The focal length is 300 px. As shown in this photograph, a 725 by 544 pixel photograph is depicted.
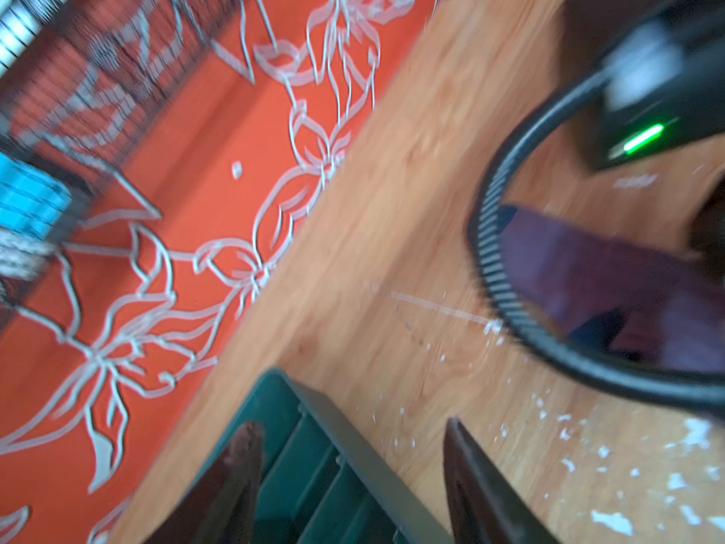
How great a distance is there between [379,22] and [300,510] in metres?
0.723

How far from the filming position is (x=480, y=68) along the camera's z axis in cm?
46.5

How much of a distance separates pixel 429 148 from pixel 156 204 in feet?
1.310

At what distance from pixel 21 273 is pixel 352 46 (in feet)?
1.829

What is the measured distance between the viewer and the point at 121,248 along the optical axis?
398 millimetres

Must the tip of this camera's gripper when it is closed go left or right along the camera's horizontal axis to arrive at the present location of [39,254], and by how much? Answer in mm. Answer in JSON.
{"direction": "left", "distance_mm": 266}

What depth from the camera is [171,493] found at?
437 millimetres

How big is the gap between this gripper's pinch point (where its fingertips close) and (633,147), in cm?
14.8

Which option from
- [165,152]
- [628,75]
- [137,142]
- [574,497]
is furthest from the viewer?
[165,152]

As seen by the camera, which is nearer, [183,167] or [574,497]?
[574,497]

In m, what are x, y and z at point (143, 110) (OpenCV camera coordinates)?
(-0.280, -0.193, 0.369)

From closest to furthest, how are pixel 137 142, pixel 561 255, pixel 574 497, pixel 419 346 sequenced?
pixel 574 497 < pixel 561 255 < pixel 419 346 < pixel 137 142

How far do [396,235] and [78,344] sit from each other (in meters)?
0.454

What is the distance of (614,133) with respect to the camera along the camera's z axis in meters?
0.120

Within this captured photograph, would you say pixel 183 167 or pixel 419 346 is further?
pixel 183 167

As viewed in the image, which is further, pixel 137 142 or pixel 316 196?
pixel 316 196

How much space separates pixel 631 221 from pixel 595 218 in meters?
0.026

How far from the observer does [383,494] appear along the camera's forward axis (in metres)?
0.217

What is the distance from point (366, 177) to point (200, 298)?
1.090 ft

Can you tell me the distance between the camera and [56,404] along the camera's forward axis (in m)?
0.400

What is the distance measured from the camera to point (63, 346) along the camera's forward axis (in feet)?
1.272

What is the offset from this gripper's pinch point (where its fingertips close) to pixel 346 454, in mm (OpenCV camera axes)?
(-7, 82, 141)

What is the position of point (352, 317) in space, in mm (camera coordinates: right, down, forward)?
(-14, 54, 396)

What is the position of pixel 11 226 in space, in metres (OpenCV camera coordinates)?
(-0.274, -0.033, 0.222)

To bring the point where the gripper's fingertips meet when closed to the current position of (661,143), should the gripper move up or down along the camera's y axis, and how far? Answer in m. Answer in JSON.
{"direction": "up", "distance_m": 0.094}

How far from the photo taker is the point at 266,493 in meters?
0.291

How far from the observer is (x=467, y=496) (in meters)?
0.077
